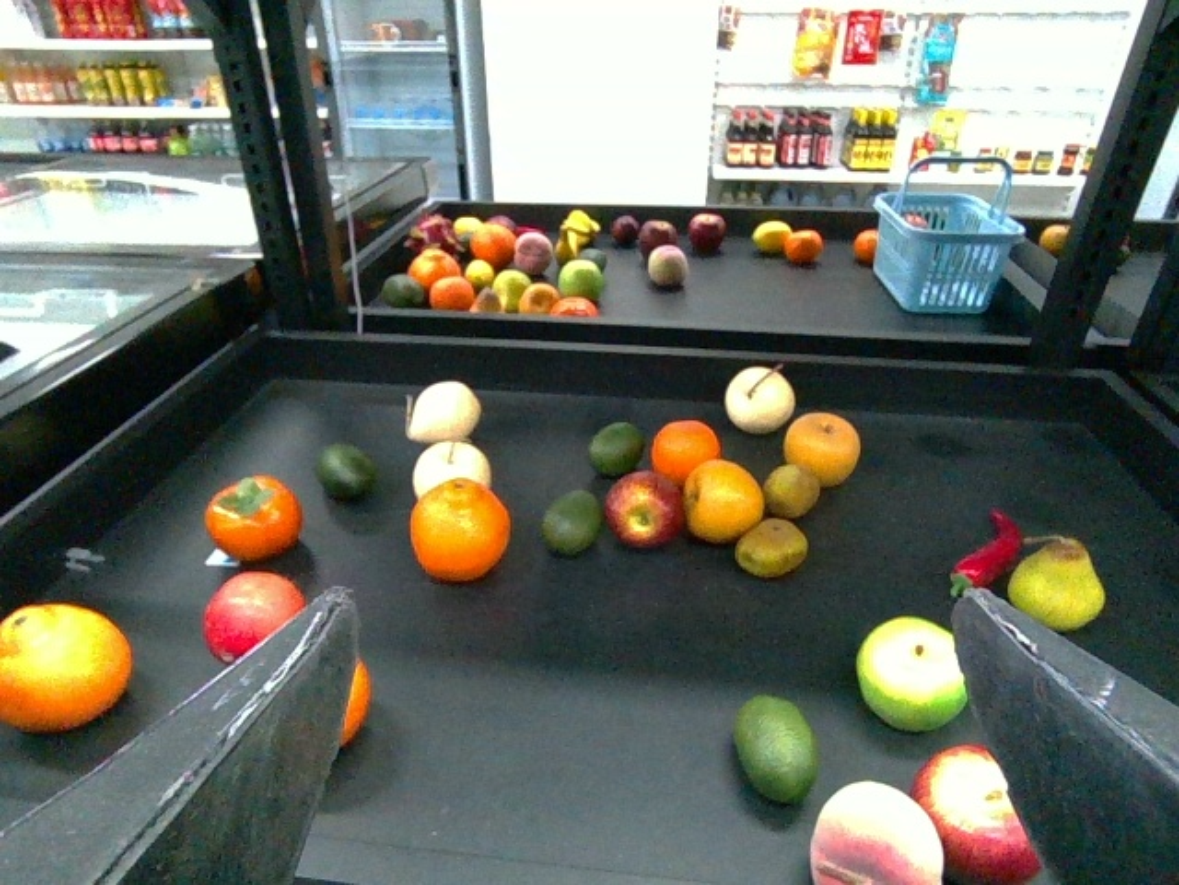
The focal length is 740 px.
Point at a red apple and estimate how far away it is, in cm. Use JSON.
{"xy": [643, 507], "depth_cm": 75.8}
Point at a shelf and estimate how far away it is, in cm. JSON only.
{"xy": [555, 740], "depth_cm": 58.0}
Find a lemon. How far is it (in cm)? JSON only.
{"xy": [723, 500], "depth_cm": 75.3}
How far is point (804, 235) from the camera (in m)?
1.540
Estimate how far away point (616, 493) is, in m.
0.782
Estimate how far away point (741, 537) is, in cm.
76.3
